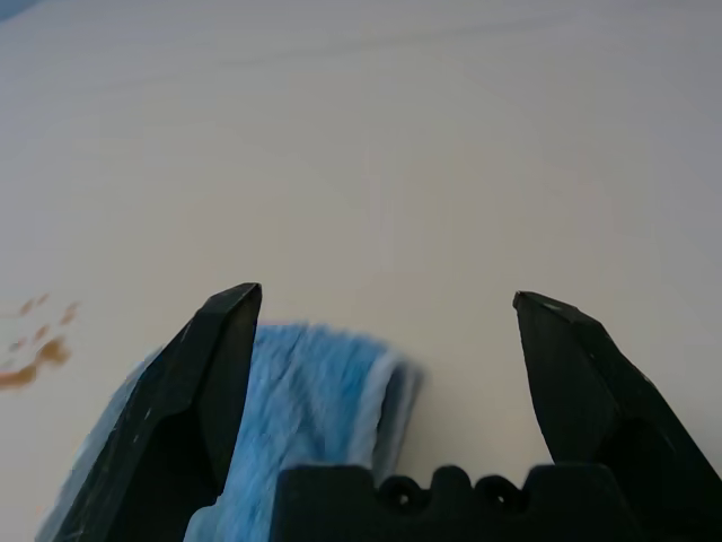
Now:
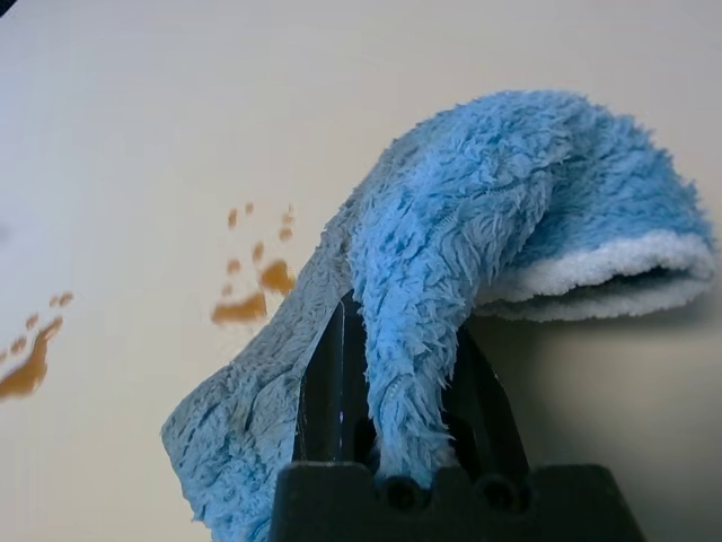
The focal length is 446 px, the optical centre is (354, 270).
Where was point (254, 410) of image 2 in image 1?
out of view
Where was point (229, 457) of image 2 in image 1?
out of view
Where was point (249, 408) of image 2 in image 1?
out of view
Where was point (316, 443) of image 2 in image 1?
on the gripper
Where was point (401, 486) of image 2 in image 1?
on the gripper
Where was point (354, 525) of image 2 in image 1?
on the gripper
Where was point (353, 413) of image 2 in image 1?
on the gripper
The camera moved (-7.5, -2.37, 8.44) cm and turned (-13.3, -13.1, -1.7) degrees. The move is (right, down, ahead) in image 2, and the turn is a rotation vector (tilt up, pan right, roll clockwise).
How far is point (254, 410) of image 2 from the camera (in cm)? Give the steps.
Match in image 1: out of view, so can't triangulate
Estimated depth ≈ 10.8 cm
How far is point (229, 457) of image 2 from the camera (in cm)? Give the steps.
Match in image 1: out of view, so can't triangulate
Estimated depth ≈ 10.5 cm
